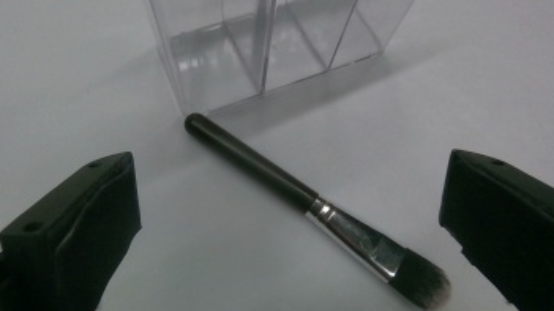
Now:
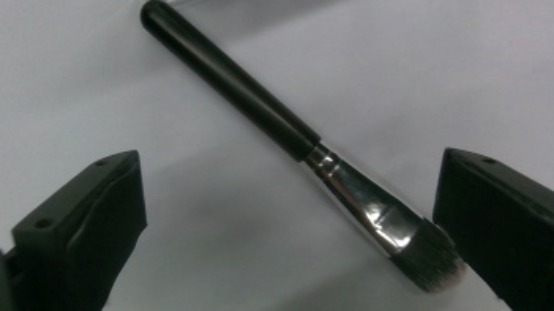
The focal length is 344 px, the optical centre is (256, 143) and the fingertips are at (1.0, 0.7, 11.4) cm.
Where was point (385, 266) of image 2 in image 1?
[385, 290]
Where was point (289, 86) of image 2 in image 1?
[290, 163]
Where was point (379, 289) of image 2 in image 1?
out of view
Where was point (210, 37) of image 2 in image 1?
[234, 134]
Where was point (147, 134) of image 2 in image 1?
[184, 205]
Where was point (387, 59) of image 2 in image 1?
[354, 141]
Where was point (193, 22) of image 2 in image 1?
[221, 126]
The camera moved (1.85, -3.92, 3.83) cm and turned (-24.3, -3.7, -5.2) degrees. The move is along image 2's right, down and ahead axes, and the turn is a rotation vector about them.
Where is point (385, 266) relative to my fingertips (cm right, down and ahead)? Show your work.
Match in image 1: (385, 290)
Lens distortion: small
With the camera's turn undone = (385, 290) rotated by (24.3, 3.7, 5.2) degrees = (392, 149)
Shift in y = 149 − 266 = -117 px
Pixels from centre = 149 − 143 = 6 px
Depth = (focal length × move down − pixels from centre × move ahead) ÷ shift = (344 × (-3.92) − 6 × 3.83) ÷ (-117) = (-1348.48 − 22.98) ÷ (-117) = -1371.46 ÷ (-117) = 11.7 cm
Right of the camera = (x − centre x) × depth ÷ focal length = (385 − 256) × 11.7 ÷ 344 = 4.4 cm
Down from the camera = (y − centre y) × depth ÷ focal length = (266 − 143) × 11.7 ÷ 344 = 4.2 cm
Offset = (right, down, depth) − fingertips = (4.4, 4.2, 11.7) − (1.0, 0.7, 11.4) = (3.4, 3.5, 0.3) cm
Between the fingers? no
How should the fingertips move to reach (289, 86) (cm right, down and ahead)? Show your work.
Match in image 1: (290, 163)
Lens distortion: small
With the camera's turn undone = (290, 163) rotated by (24.3, 3.7, 5.2) degrees = (321, 15)
Shift in y = 15 − 86 = -71 px
Pixels from centre = 15 − 143 = -128 px
Depth = (focal length × move down − pixels from centre × move ahead) ÷ shift = (344 × (-3.92) − (-128) × 3.83) ÷ (-71) = (-1348.48 − (-490.24)) ÷ (-71) = -858.24 ÷ (-71) = 12.1 cm
Right of the camera = (x − centre x) × depth ÷ focal length = (289 − 256) × 12.1 ÷ 344 = 1.2 cm
Down from the camera = (y − centre y) × depth ÷ focal length = (86 − 143) × 12.1 ÷ 344 = -2.0 cm
Offset = (right, down, depth) − fingertips = (1.2, -2.0, 12.1) − (1.0, 0.7, 11.4) = (0.2, -2.7, 0.7) cm
Between the fingers? no
